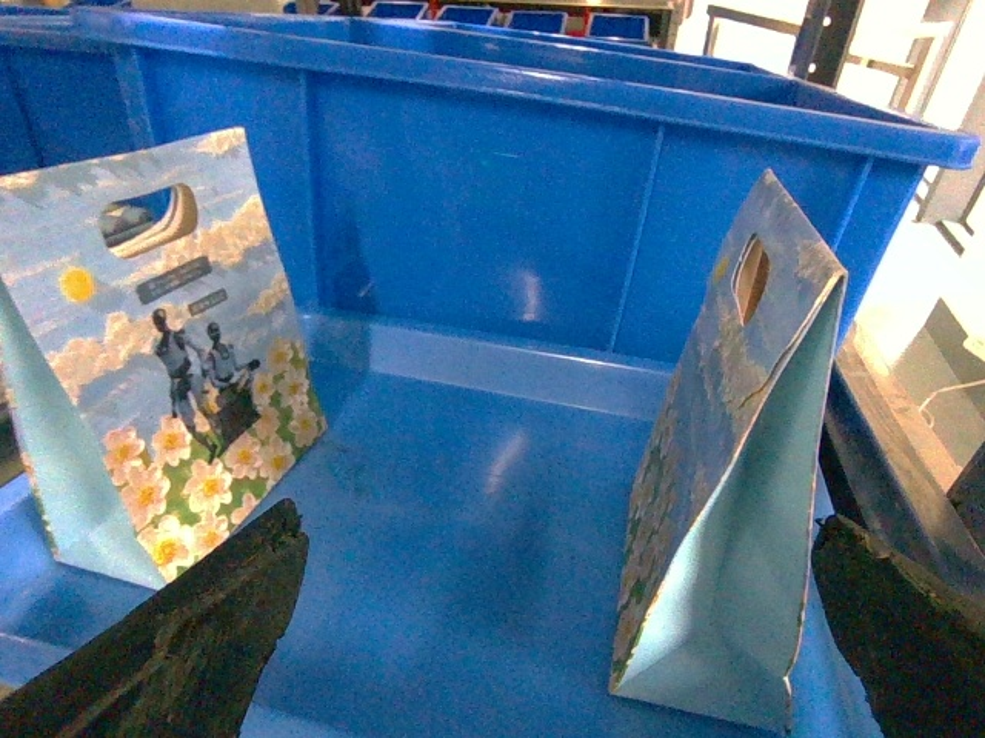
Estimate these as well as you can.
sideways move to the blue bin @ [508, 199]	Left by 1.3 centimetres.
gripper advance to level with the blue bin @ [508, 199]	26.4 centimetres.
